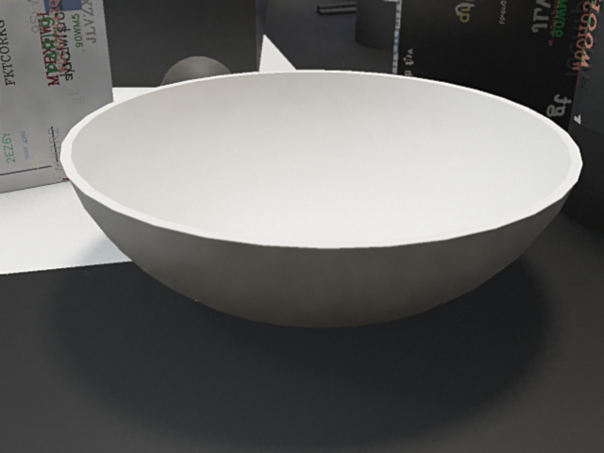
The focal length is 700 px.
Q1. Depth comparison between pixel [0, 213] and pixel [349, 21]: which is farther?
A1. pixel [349, 21]

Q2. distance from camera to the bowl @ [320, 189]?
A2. 29.8 cm

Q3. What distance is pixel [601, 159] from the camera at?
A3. 27.5 cm

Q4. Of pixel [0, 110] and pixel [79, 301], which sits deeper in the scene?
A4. pixel [0, 110]

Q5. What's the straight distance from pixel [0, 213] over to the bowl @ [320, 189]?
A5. 13.5 cm

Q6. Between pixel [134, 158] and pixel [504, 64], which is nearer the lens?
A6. pixel [134, 158]

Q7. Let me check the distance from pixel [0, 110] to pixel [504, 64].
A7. 24.8 cm

